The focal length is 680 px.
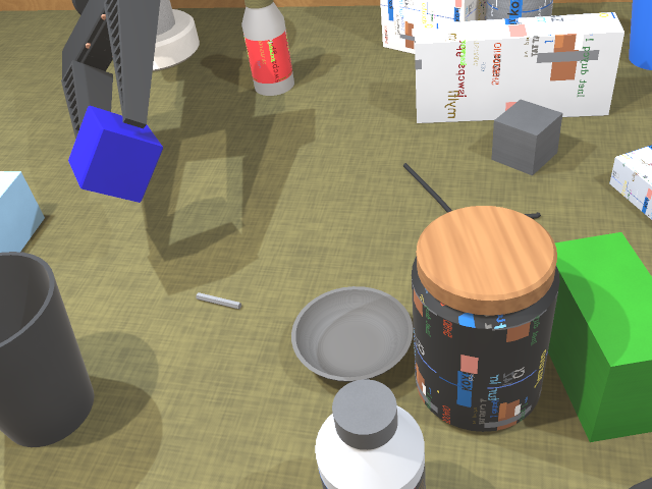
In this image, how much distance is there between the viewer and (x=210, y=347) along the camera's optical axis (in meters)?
0.498

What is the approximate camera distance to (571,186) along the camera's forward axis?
585mm

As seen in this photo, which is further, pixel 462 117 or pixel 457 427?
pixel 462 117

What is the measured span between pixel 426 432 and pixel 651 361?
14.0 cm

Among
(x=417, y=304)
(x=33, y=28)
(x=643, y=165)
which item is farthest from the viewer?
(x=33, y=28)

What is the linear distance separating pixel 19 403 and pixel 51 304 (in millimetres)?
67

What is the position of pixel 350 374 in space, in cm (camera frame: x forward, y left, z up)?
(46.1, -1.7, -8.8)

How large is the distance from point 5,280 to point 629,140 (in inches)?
20.94

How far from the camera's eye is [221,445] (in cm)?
43.7

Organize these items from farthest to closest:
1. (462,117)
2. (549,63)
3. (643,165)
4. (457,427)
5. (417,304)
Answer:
(462,117)
(549,63)
(643,165)
(457,427)
(417,304)

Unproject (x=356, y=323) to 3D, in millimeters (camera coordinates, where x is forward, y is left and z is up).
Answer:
(494, -22, -57)

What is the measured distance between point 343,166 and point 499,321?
0.322 meters

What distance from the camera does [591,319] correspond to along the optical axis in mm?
385

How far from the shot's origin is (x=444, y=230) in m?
0.381

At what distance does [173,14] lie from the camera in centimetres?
86.3

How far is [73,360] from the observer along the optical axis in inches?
17.16

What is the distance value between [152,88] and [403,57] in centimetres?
29.5

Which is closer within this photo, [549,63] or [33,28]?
[549,63]

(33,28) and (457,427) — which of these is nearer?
(457,427)

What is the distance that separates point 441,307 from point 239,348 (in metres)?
0.186

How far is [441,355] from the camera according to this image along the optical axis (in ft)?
1.257

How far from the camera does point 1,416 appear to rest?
0.418m

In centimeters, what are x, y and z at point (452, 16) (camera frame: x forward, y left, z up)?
(72.8, -13.5, 24.3)
